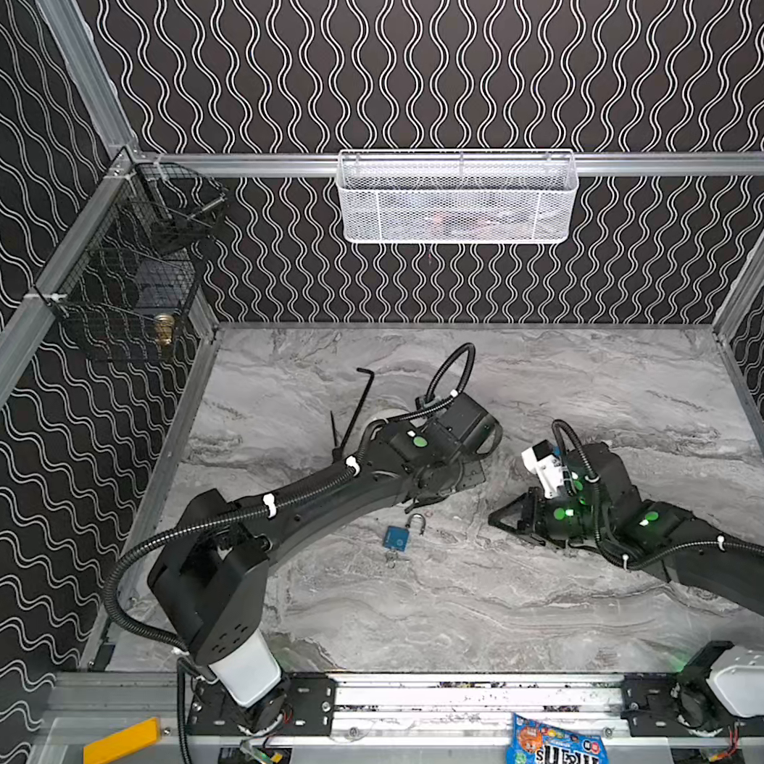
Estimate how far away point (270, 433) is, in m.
1.051
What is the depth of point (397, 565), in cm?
88.6
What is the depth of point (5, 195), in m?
0.681
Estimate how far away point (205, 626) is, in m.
0.439
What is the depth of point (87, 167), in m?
0.855
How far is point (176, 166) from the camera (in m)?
0.929
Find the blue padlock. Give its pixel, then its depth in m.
(395, 537), 0.912 m
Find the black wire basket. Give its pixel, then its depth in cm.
(136, 280), 92.4 cm
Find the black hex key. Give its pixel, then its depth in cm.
(363, 396), 109.5 cm
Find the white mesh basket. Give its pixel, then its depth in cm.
(391, 204), 104.6 cm
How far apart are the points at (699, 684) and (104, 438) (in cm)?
93.9
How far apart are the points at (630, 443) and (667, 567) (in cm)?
46.0
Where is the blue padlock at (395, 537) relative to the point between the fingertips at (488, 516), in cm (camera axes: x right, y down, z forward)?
-14.8, 6.0, 10.1
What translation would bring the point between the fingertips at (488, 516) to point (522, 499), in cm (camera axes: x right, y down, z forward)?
4.3, -3.6, -4.6
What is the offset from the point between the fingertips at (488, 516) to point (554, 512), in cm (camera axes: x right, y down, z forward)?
8.0, -2.7, -8.7
